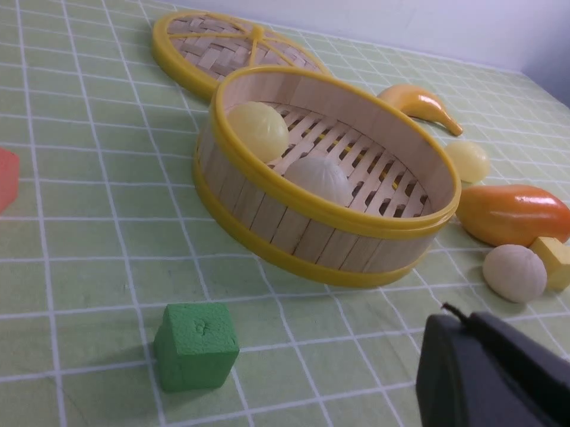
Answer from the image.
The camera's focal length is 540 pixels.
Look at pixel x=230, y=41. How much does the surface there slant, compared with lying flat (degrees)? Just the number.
7
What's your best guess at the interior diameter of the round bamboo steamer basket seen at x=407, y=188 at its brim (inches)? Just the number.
8.7
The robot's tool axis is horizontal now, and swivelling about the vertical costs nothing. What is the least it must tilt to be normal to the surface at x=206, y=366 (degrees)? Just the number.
2
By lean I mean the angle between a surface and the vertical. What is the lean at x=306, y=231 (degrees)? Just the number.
3
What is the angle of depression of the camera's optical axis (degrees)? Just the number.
34
